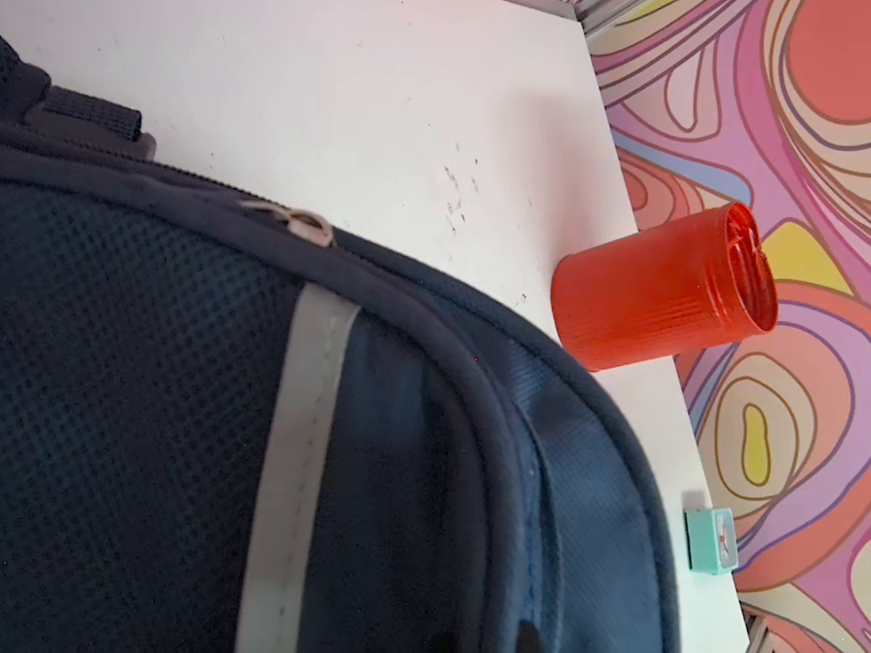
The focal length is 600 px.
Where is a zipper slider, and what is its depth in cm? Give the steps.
Pixel: (304, 224)
Edge pixels: (246, 199), (333, 237)
Size in the image = sqrt((333 - 246)**2 + (237 - 199)**2) = 95 px
Real size ~ 1.7 cm
Depth = focal length * real size / size in the image = 600 * 1.7 / 95 = 10.7 cm
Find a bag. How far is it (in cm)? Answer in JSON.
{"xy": [86, 479], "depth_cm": 10.1}
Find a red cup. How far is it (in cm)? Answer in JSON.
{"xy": [671, 291], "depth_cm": 45.6}
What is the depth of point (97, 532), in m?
0.10
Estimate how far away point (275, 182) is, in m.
0.35
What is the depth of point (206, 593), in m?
0.10
